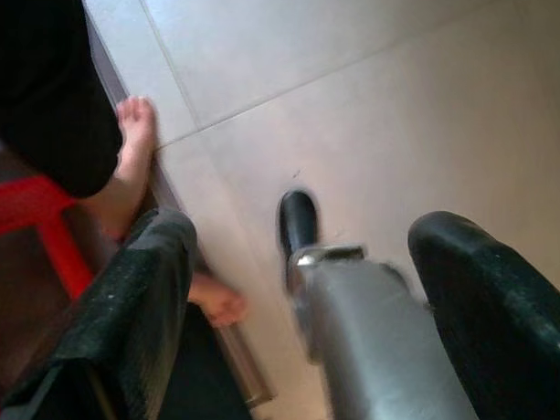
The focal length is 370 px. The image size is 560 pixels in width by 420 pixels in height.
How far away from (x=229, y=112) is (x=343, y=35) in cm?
24.0

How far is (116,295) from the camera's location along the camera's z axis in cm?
6.2

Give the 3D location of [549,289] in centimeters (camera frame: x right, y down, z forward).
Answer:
(4.6, 1.4, 6.3)

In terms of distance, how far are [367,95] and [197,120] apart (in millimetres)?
305

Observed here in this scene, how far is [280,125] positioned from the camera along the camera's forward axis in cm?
66.1

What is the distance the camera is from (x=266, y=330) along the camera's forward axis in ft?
2.313

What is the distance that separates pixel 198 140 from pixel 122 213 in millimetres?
182

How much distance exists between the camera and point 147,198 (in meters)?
0.671

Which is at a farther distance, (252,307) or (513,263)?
(252,307)

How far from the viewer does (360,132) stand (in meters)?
0.660

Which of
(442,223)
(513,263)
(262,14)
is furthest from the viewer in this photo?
(262,14)

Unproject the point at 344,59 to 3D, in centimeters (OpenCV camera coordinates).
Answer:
(11.4, -26.5, 65.0)

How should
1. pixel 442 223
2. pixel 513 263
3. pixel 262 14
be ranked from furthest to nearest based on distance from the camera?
pixel 262 14, pixel 442 223, pixel 513 263

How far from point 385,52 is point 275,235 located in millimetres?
379

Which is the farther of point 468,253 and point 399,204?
point 399,204

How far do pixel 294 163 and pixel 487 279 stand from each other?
606 millimetres

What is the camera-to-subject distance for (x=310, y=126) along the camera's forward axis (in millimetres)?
660

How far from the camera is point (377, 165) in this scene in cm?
66.4

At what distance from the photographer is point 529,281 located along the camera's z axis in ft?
0.212

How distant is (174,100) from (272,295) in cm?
39.5

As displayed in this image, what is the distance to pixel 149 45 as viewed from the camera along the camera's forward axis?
25.39 inches

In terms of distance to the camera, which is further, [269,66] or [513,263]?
[269,66]

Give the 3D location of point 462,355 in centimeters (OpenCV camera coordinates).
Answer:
(3.8, 3.1, 7.8)
